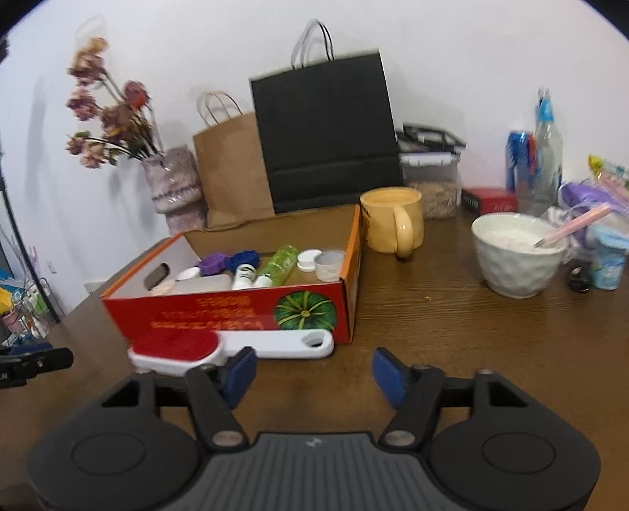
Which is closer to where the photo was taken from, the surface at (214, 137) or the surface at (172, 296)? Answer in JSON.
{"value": "surface at (172, 296)"}

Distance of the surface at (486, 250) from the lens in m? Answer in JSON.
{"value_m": 0.268}

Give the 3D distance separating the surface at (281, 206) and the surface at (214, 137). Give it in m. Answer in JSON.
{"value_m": 0.247}

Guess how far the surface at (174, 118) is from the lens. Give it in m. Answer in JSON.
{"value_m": 0.624}

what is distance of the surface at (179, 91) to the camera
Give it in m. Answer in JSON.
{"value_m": 0.579}

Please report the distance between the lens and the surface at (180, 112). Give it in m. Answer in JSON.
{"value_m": 0.612}

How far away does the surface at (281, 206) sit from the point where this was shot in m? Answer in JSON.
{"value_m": 0.573}

